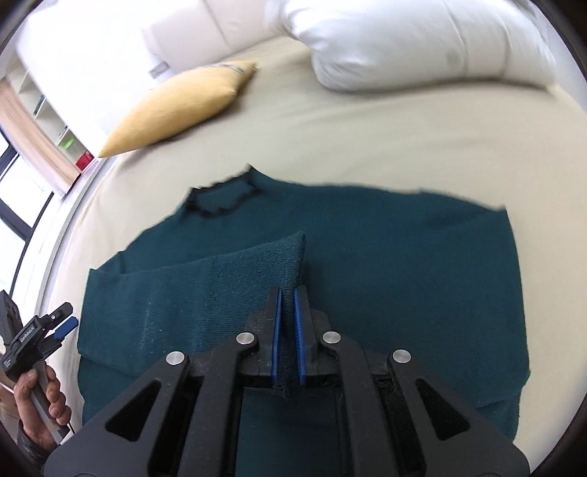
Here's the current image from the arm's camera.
At what distance from the camera does the dark teal knit sweater at [385, 279] appear in centimeters? A rough figure will do. ~15 centimeters
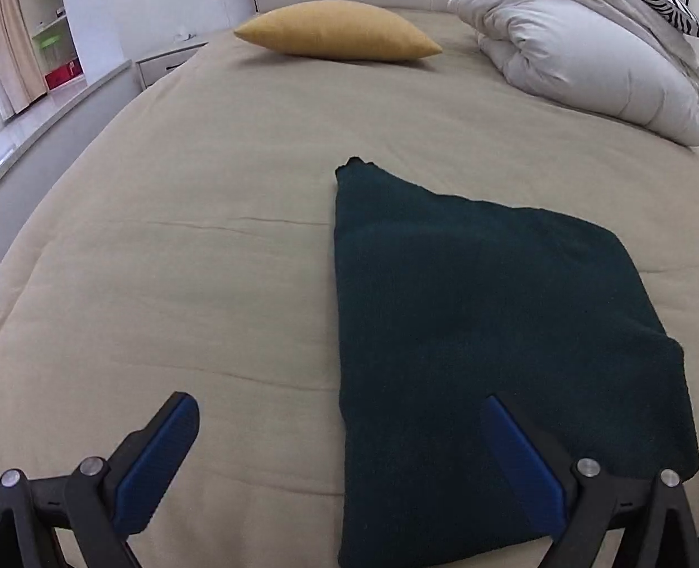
At what distance from the camera does the bed at [204, 265] appear in centimeters? A rough figure will do. ~24 centimeters
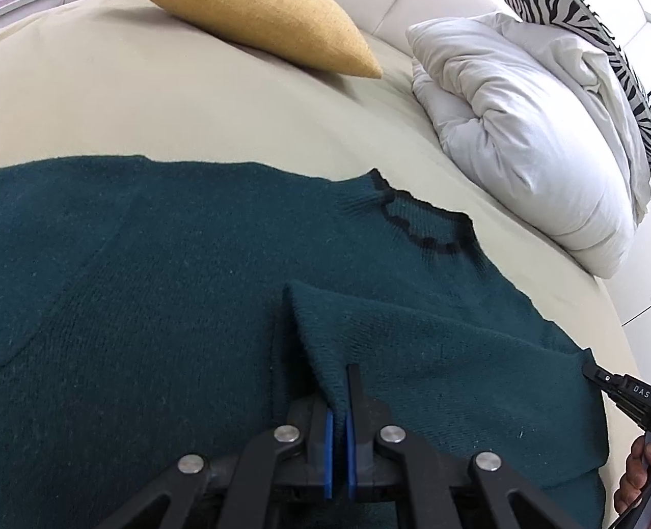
At what distance from the camera does the white duvet at [529, 128] appear in centimeters? A rough figure will do. ~31 centimeters
